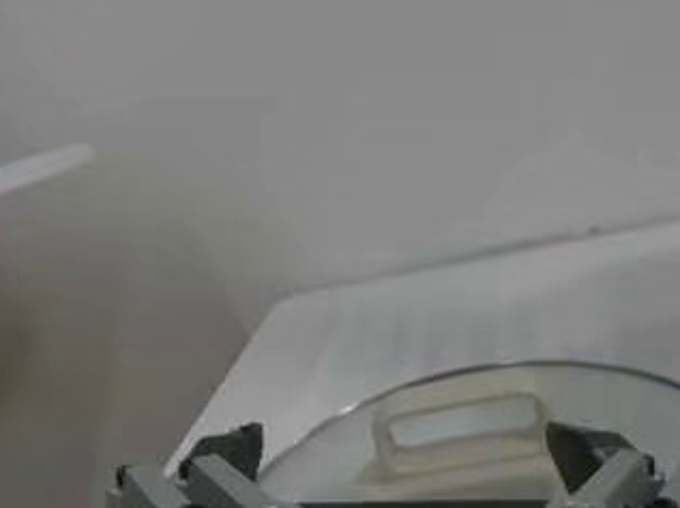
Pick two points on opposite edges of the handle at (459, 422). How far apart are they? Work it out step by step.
Physical size ~ 4.2 cm
Endpoints: (452, 379), (466, 466)
Apparent size = sqrt((466 - 452)**2 + (466 - 379)**2) = 88 px
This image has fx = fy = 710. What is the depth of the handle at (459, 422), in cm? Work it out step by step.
Depth = focal length * physical size / apparent size = 710 * 4.2 / 88 = 33.9 cm
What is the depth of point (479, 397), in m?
0.333
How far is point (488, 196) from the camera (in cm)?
70.0
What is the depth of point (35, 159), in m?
0.588
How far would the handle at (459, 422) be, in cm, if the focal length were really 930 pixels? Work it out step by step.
Depth = focal length * physical size / apparent size = 930 * 4.2 / 88 = 44.4 cm
